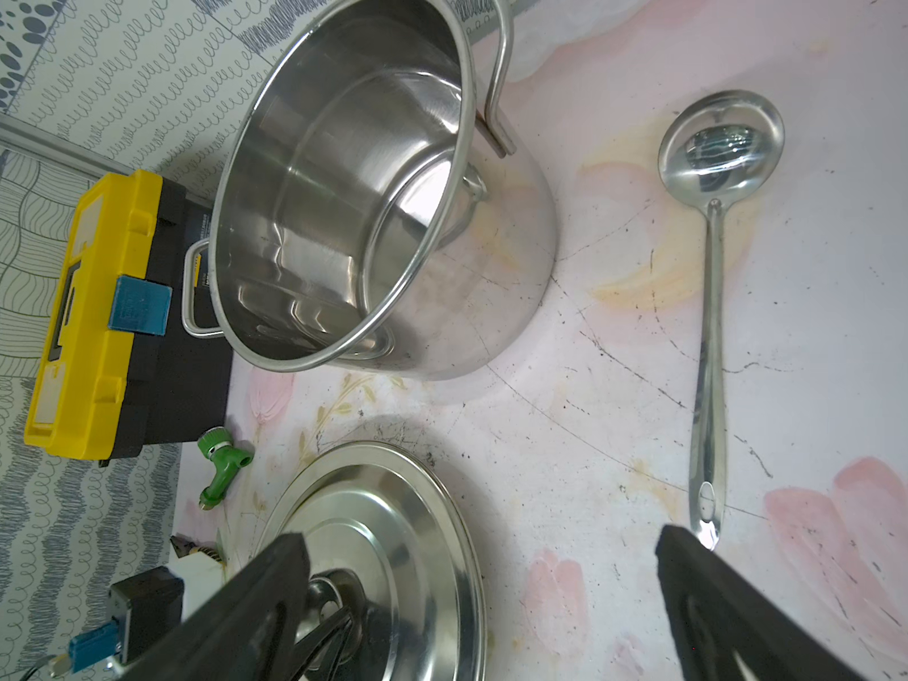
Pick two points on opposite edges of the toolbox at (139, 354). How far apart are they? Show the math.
Actual size ≈ 34.9 cm
Opposite edges: (116, 457), (178, 184)
Apparent size = √((178 − 116)² + (457 − 184)²) = 280 px
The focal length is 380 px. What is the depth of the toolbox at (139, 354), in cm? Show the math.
Depth = focal length × actual size ÷ apparent size = 380 × 34.9 ÷ 280 = 47.4 cm
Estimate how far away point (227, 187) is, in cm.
33.6
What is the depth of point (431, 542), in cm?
32.5
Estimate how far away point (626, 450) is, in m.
0.29
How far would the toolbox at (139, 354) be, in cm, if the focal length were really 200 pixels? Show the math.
Depth = focal length × actual size ÷ apparent size = 200 × 34.9 ÷ 280 = 24.9 cm
